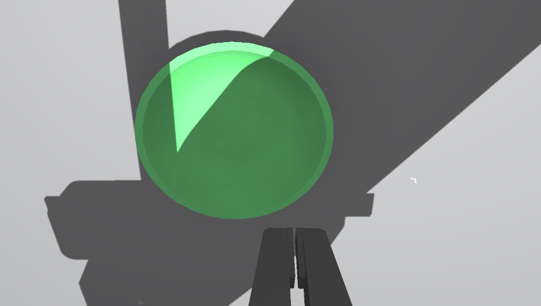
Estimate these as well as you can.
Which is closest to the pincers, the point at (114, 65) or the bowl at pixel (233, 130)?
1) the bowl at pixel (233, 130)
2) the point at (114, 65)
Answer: 1
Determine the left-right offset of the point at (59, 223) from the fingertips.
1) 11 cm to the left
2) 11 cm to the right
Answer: 1
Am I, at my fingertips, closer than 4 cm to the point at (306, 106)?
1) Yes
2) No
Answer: 2
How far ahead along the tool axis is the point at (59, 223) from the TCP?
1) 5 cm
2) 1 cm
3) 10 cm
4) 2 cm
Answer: 1
